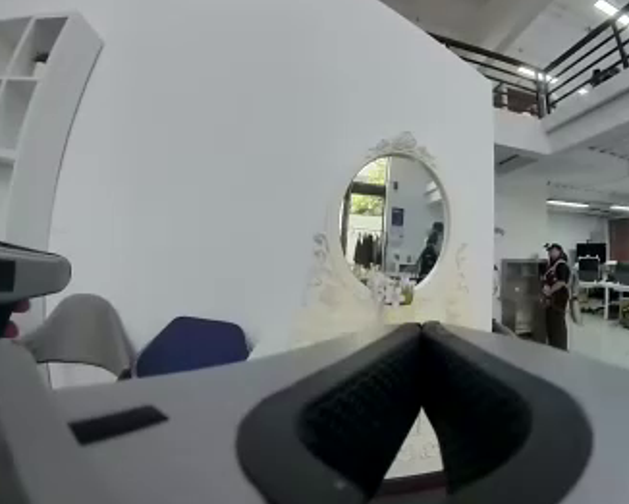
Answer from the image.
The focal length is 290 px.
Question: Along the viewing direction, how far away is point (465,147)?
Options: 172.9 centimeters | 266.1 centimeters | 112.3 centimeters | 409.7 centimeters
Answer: 112.3 centimeters

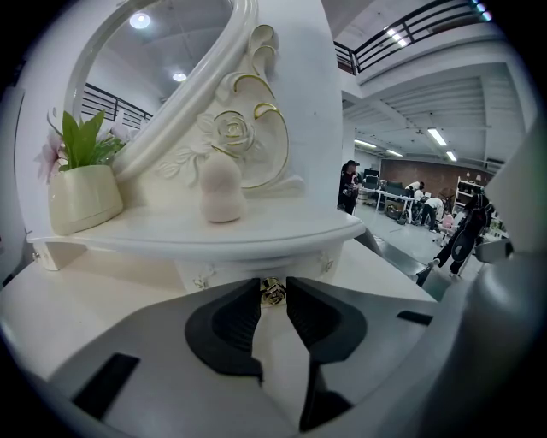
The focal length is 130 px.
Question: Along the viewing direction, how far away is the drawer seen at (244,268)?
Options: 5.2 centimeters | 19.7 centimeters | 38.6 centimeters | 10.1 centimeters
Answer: 10.1 centimeters

